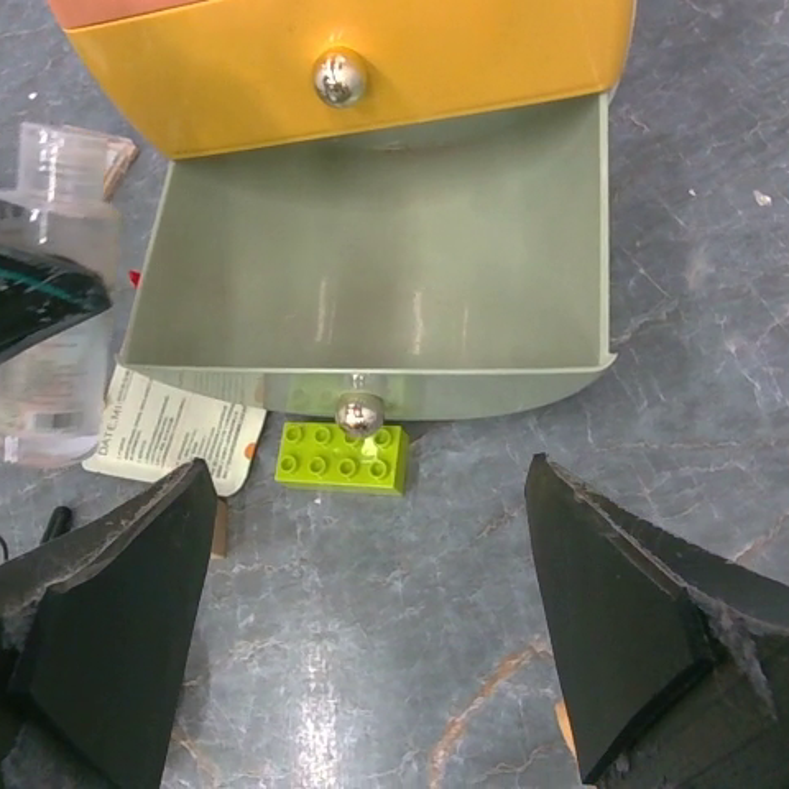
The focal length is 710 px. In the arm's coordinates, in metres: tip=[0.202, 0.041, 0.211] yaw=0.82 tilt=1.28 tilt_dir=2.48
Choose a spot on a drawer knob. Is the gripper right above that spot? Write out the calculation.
Drawer knob: pixel (360, 413)
Going straight down, the gripper lands at: (501, 590)
Offset right in the image ~ -0.051 m
Offset up in the image ~ 0.072 m
Image right, in the arm's axes = (cos(yaw), sin(yaw)) = (cos(0.82), sin(0.82)) = (0.682, 0.731)
Image up, in the arm's axes = (-sin(yaw), cos(yaw)) = (-0.731, 0.682)
Move = offset right * image right + offset up * image up = -0.051 * (0.682, 0.731) + 0.072 * (-0.731, 0.682) = (-0.087, 0.012) m
Goal = tip + move = (0.202, 0.041) + (-0.087, 0.012) = (0.115, 0.053) m
Length of the move = sqrt((-0.087)**2 + 0.012**2) = 0.088 m
Lined up (within 0.02 m)? 0.088 >= 0.02, so no
